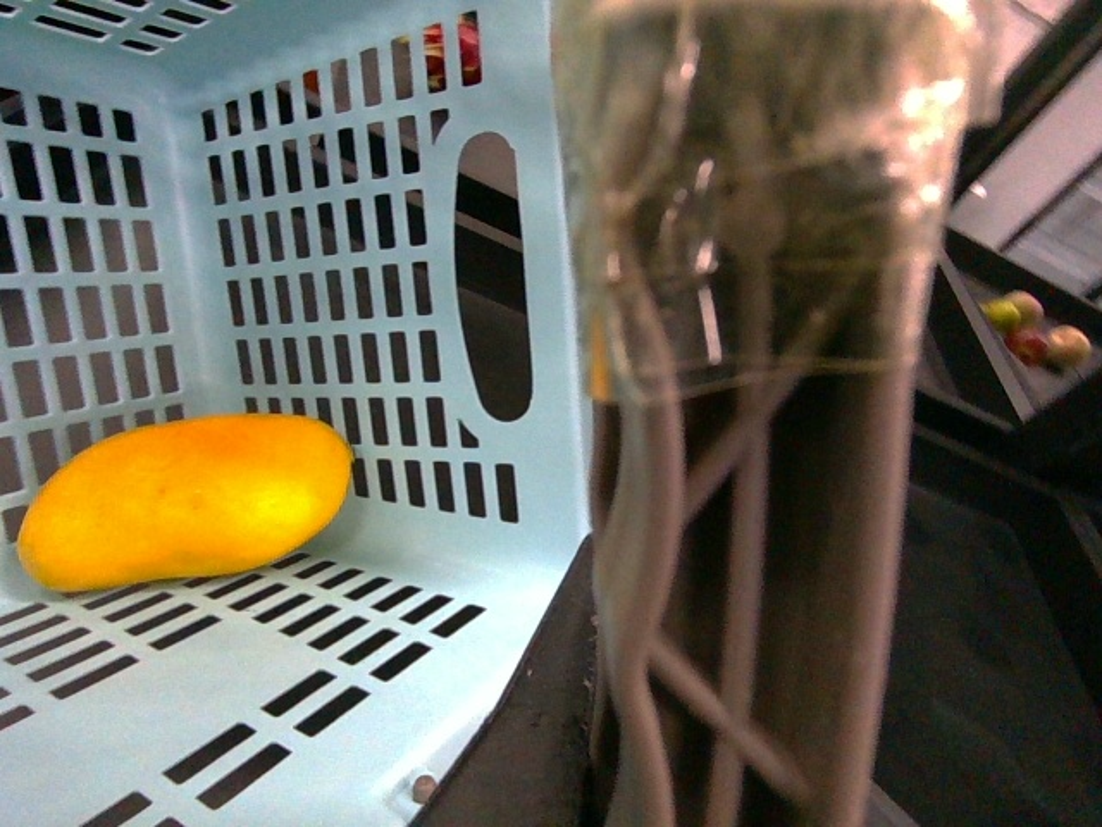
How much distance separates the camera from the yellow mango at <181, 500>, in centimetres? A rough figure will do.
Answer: Close to 26 centimetres.
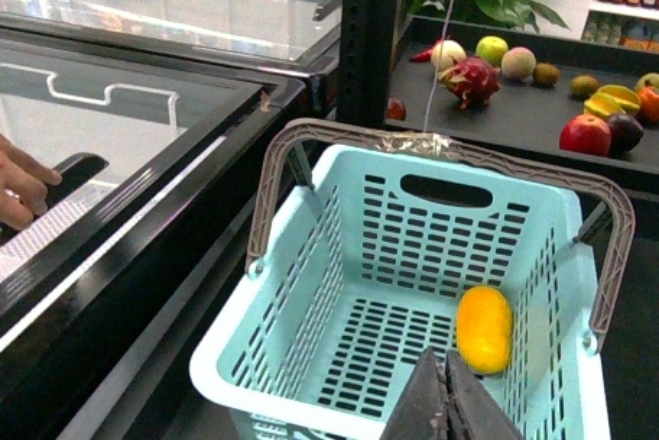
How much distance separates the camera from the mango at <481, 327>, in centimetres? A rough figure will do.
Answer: Close to 65 centimetres.
